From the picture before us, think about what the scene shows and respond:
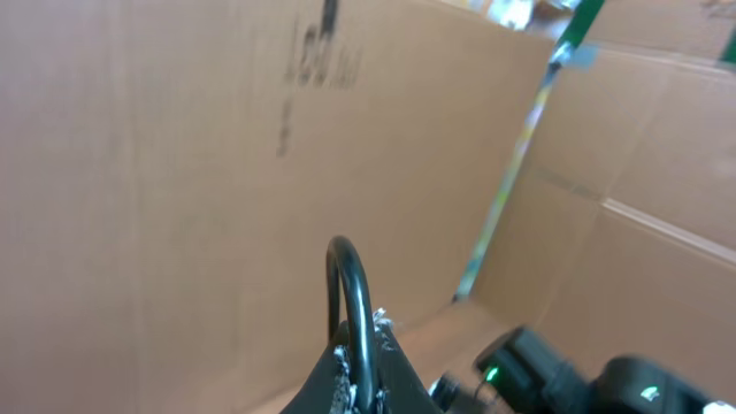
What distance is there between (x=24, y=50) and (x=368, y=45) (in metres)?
0.363

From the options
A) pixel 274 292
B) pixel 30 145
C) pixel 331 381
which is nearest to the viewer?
pixel 331 381

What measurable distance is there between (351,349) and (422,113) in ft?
2.031

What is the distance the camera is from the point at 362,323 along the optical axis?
0.262ft

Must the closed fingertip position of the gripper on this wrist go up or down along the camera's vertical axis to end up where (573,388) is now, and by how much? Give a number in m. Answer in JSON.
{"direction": "down", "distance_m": 0.133}

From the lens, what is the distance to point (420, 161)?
0.713 metres

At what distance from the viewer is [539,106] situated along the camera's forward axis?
0.911 meters

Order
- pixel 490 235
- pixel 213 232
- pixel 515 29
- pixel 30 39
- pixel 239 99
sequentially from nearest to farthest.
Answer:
pixel 30 39, pixel 239 99, pixel 213 232, pixel 515 29, pixel 490 235

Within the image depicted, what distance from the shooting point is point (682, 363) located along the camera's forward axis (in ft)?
2.529

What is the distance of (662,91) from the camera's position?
0.729 metres

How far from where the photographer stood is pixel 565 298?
93.6cm

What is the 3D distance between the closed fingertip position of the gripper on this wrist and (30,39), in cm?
38.2

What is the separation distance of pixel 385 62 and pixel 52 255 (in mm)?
470

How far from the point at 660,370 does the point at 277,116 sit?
47.7 centimetres

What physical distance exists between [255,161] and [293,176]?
66 millimetres

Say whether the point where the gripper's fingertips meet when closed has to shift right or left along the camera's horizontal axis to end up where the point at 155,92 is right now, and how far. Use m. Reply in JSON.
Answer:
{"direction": "left", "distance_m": 0.214}

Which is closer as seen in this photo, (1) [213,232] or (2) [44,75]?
(2) [44,75]

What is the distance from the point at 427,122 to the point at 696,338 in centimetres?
69.9

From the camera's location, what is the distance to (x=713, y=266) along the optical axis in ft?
2.329

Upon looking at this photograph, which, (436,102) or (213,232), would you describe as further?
(436,102)

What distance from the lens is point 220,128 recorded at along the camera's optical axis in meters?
0.436

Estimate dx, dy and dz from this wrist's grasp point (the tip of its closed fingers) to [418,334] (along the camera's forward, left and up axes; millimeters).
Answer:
(896, -131, -302)

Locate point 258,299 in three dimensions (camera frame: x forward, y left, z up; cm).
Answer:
(60.3, 17.9, -14.8)

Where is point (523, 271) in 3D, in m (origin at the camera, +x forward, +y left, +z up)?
(1.013, -0.421, -0.175)

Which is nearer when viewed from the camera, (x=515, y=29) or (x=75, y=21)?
(x=75, y=21)

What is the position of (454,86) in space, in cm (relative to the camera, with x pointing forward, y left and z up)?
(67.9, -15.6, 22.0)

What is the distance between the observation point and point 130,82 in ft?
1.171
